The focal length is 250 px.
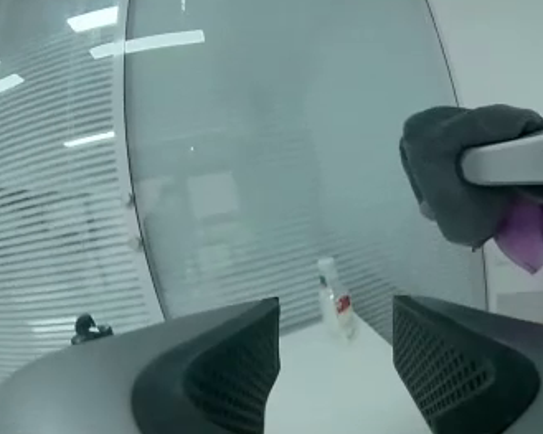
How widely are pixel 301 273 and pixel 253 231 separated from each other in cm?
17.8

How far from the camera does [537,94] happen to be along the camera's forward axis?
0.422 meters

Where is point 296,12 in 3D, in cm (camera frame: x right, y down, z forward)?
(4.8, -67.3, 66.6)

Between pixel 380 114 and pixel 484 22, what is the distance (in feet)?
1.773

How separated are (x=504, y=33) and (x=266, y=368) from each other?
1055mm

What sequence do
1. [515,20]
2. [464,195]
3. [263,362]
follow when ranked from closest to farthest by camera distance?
[263,362] < [464,195] < [515,20]

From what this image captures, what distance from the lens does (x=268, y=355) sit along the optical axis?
93mm

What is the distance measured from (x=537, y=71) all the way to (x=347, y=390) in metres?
1.022

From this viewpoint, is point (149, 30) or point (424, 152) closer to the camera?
point (424, 152)

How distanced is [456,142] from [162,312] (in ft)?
2.419

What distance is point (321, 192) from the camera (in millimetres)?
705

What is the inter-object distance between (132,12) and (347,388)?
3.828 feet

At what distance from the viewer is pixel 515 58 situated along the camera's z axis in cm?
44.7

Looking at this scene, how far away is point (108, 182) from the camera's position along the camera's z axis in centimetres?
63.4

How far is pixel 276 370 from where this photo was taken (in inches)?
3.99

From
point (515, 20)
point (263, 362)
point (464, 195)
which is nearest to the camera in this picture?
point (263, 362)

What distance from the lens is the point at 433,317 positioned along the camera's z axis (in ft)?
0.211

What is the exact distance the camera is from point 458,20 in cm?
58.4

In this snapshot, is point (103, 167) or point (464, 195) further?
point (103, 167)

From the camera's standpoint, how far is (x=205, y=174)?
0.664m

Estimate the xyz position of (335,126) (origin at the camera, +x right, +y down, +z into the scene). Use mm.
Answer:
(188, -275, 701)

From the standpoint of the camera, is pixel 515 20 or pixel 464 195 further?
pixel 515 20

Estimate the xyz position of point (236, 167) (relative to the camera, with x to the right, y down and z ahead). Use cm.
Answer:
(-9.5, -13.1, 67.3)
